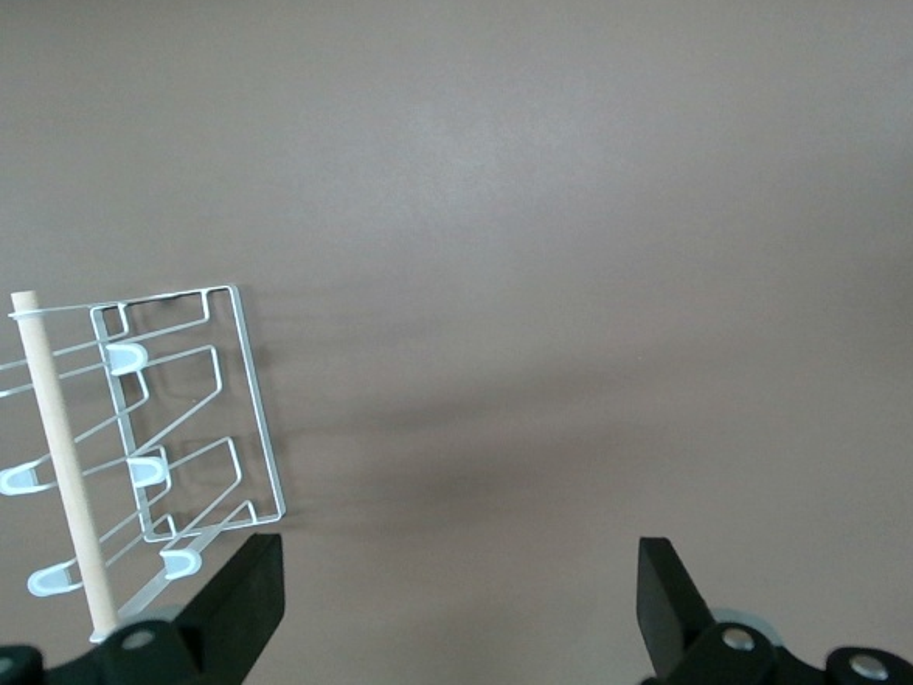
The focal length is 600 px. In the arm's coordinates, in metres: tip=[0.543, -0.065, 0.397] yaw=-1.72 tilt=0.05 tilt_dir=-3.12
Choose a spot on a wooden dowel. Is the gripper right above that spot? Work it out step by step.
Wooden dowel: pixel (39, 358)
Where the gripper would land: (487, 327)
Error right in the image ≈ -0.286 m
Error up in the image ≈ 0.012 m (measured in the arm's xy plane; from this camera angle, the point appears below the landing spot)
Image right, in the arm's axes = (cos(yaw), sin(yaw)) = (cos(-1.72), sin(-1.72)) = (-0.149, -0.989)
Image up, in the arm's axes = (-sin(yaw), cos(yaw)) = (0.989, -0.149)
Move = error right × image right + error up × image up = -0.286 × (-0.149, -0.989) + 0.012 × (0.989, -0.149) = (0.054, 0.281) m
Target = tip + move = (0.543, -0.065) + (0.054, 0.281) = (0.597, 0.216) m
Distance to move = √(0.054² + 0.281²) = 0.286 m
Lined up (within 0.02 m)? 0.286 ≥ 0.02, so no
